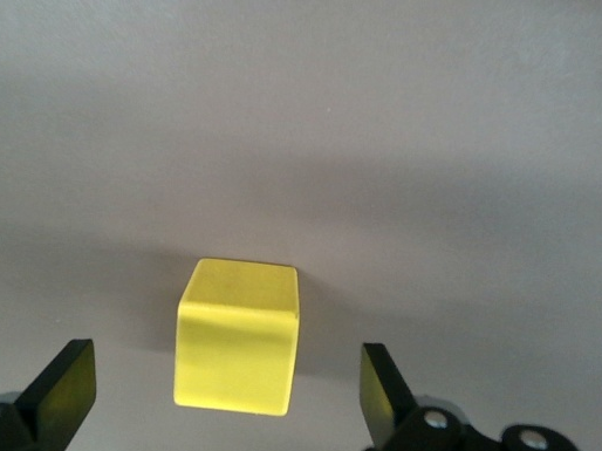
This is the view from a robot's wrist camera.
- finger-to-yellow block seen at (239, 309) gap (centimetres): 2.3
